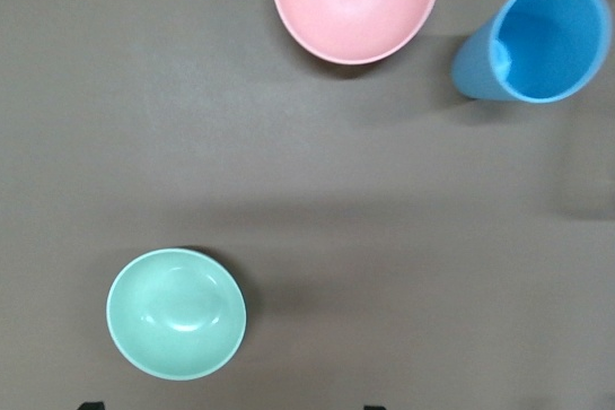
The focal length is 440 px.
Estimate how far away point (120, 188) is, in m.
0.445
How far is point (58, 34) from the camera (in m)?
0.409
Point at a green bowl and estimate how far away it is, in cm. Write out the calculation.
Location: (176, 313)
Opposite edges: (106, 314), (246, 314)
Size in the image = 246 - 106 = 140 px
Real size ≈ 13.8 cm
Distance = focal length × real size / size in the image = 440 × 13.8 / 140 = 43.4 cm
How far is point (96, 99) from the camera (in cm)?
42.3
